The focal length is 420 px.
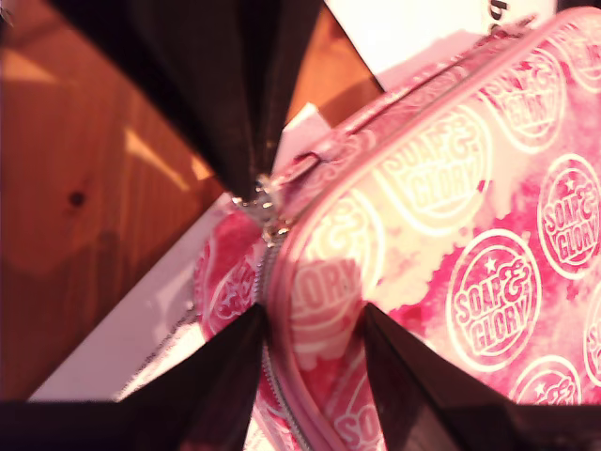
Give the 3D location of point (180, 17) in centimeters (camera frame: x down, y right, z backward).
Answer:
(-3.6, -2.1, -7.2)

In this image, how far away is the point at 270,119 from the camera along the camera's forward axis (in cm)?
10.5

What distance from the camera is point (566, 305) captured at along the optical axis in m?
0.187

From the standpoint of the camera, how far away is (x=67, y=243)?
18.0 centimetres

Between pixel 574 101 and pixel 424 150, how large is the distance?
9.2 cm

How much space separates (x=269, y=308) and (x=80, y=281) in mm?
98

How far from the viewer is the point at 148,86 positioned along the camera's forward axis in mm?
89

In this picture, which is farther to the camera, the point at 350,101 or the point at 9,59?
the point at 350,101

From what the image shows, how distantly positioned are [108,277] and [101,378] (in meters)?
0.044

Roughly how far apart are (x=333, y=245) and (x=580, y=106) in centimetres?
14.0

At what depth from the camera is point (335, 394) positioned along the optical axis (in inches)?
5.40

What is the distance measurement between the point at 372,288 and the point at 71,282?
0.128 metres

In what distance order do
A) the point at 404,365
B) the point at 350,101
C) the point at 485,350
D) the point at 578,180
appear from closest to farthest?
the point at 404,365
the point at 485,350
the point at 578,180
the point at 350,101

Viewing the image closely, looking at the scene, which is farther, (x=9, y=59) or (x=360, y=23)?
(x=360, y=23)

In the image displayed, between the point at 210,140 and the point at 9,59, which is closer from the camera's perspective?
the point at 210,140

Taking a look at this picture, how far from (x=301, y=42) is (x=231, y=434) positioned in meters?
0.090

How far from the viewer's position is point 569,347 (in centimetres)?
18.9

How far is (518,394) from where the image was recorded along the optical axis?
17.3cm

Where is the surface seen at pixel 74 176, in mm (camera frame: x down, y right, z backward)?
(-22, -98, -181)

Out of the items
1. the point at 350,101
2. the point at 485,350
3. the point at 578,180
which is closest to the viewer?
the point at 485,350

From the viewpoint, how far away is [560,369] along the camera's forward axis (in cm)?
18.6

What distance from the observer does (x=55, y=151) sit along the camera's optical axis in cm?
17.7

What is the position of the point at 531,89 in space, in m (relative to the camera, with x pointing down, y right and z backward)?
(-0.056, 0.092, -0.175)
